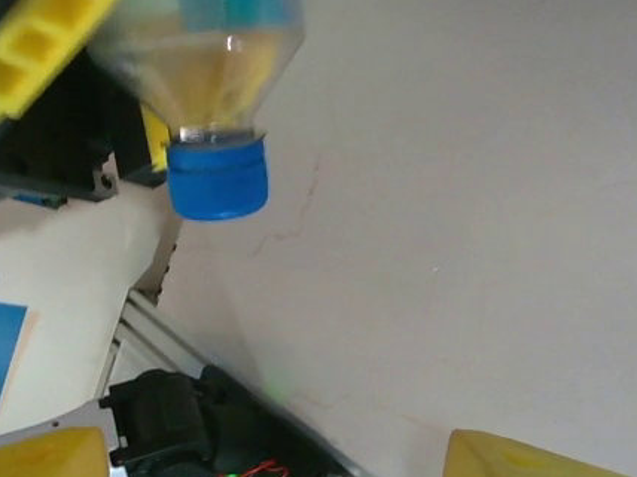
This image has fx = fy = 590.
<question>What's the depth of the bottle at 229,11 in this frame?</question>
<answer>14.6 centimetres</answer>
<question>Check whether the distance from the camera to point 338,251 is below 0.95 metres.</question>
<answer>yes</answer>
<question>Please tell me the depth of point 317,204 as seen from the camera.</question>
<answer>55.3 centimetres</answer>
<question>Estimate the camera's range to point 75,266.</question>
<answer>70.5 centimetres</answer>
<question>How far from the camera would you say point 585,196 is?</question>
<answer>38.5 centimetres</answer>
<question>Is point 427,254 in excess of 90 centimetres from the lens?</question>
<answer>no</answer>
